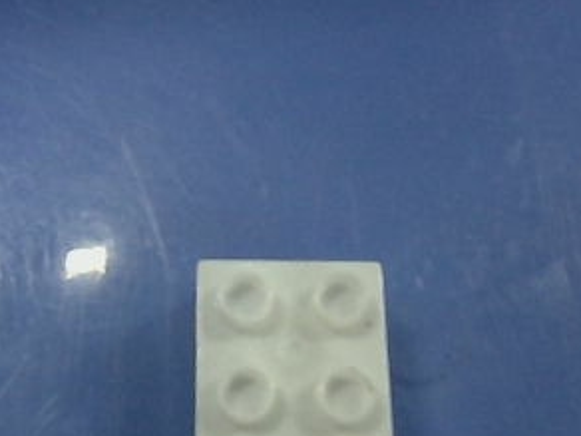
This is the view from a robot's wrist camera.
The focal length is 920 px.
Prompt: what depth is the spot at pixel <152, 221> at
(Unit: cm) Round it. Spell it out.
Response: eighteen centimetres

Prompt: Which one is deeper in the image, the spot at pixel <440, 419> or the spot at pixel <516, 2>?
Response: the spot at pixel <516, 2>

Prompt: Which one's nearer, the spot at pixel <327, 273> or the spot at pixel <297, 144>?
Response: the spot at pixel <327, 273>

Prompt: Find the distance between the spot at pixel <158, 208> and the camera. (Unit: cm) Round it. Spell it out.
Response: eighteen centimetres

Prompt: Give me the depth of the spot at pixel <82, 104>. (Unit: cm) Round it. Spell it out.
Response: nineteen centimetres

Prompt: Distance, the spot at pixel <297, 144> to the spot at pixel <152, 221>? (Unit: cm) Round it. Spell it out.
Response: three centimetres

